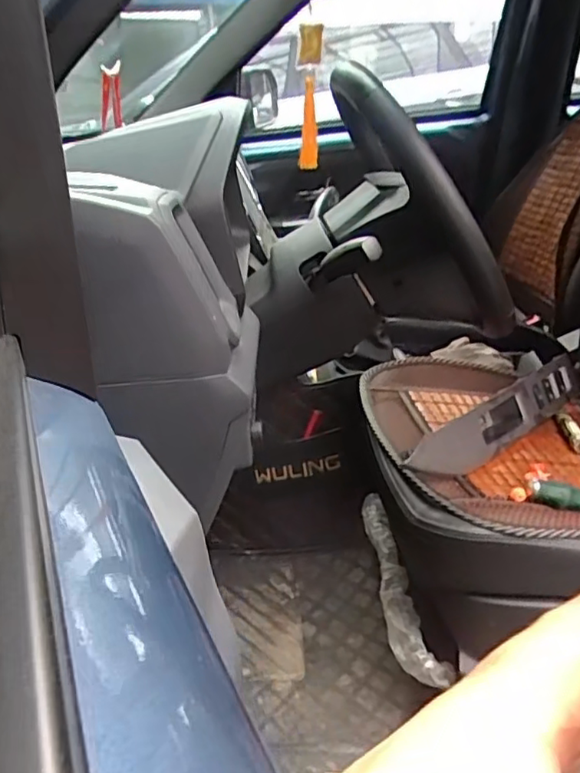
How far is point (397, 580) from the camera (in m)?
0.885
